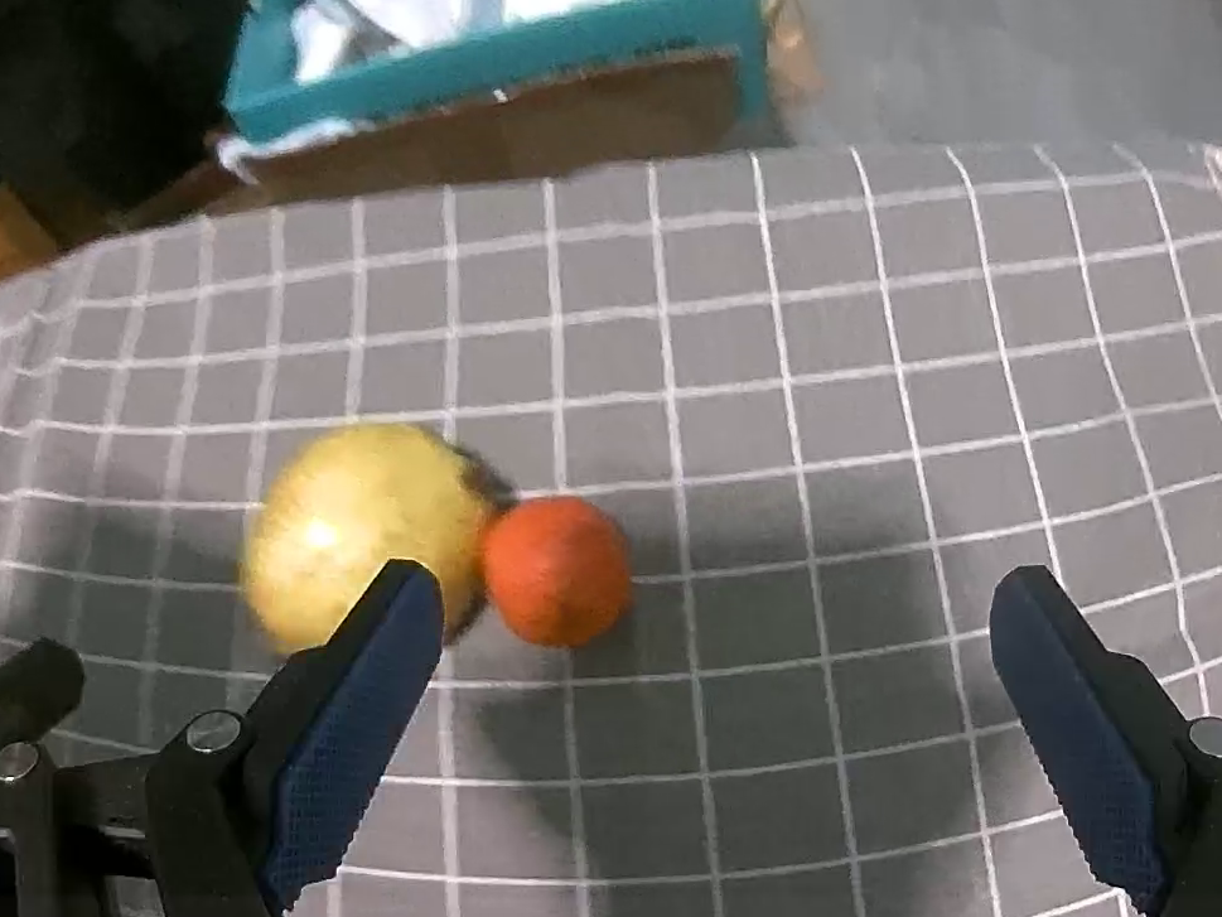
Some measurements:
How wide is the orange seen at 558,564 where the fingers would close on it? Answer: 4.2 cm.
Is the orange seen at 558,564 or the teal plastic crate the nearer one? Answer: The orange.
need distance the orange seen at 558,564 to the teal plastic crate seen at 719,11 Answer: 35.9 cm.
